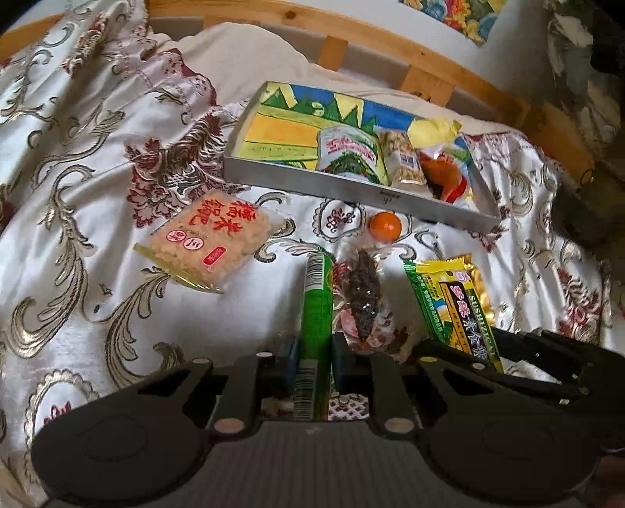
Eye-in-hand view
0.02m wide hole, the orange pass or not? Nope
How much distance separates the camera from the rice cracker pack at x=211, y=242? 0.21m
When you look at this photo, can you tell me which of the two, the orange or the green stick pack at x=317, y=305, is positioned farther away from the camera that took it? The orange
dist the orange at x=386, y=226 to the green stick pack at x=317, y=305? 0.16m
